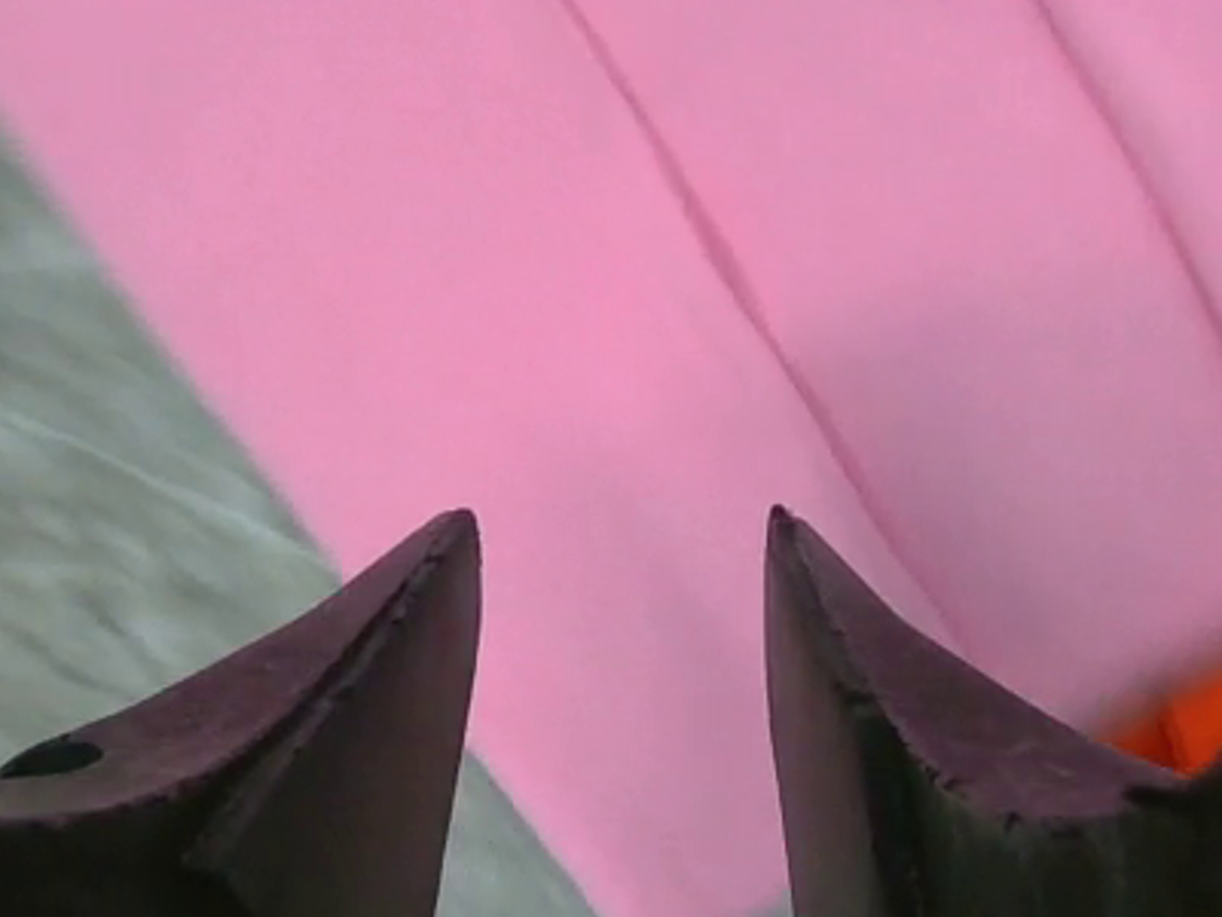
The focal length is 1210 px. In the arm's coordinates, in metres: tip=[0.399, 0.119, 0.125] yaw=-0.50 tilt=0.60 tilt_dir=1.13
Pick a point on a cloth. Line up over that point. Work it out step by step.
Cloth: pixel (1012, 123)
Going straight down, the gripper lands at: (660, 343)
Error right in the picture ≈ 0.069 m
Error up in the picture ≈ 0.046 m
Picture right, in the arm's axes = (cos(yaw), sin(yaw)) = (cos(-0.50), sin(-0.50)) = (0.878, -0.479)
Picture up, in the arm's axes = (-sin(yaw), cos(yaw)) = (0.479, 0.878)
Move = error right · picture right + error up · picture up = 0.069 · (0.878, -0.479) + 0.046 · (0.479, 0.878) = (0.083, 0.007) m
New position = tip + move = (0.399, 0.119) + (0.083, 0.007) = (0.482, 0.126) m
Length of the move = √(0.083² + 0.007²) = 0.083 m
Lined up already (within 0.02 m)? 0.083 ≥ 0.02, so no
